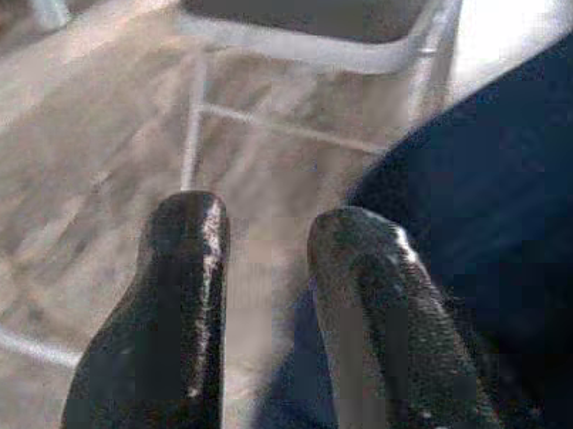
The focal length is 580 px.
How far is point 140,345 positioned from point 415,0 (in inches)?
33.84

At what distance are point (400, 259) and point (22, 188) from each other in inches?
47.66

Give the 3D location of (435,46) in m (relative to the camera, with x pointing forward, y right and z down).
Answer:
(0.902, 0.228, -0.260)

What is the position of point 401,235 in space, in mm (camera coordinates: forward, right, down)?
(88, 17, 3)

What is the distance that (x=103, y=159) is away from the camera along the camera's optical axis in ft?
3.940

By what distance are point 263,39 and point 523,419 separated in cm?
79.7

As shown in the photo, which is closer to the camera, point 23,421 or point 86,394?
point 86,394

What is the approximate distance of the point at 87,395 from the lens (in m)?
0.060

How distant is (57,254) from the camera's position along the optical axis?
1.033 m

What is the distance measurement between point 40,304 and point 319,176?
1.858 ft

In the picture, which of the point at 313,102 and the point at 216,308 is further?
the point at 313,102

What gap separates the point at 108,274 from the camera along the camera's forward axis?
1001 millimetres

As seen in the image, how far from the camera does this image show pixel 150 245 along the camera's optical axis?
84 mm

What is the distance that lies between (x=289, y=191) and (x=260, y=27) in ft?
1.255

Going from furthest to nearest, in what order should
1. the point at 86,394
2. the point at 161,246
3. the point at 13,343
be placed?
the point at 13,343
the point at 161,246
the point at 86,394

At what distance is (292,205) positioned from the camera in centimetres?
109.2

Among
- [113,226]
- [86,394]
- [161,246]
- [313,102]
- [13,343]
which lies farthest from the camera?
[313,102]

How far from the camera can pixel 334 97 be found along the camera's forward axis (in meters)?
1.308

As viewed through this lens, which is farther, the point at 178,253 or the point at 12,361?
the point at 12,361

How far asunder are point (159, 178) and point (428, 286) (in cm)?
111.9

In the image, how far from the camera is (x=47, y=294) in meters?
0.976

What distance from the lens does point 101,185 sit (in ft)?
3.772

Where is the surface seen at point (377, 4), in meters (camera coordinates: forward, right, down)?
(0.831, 0.130, -0.301)
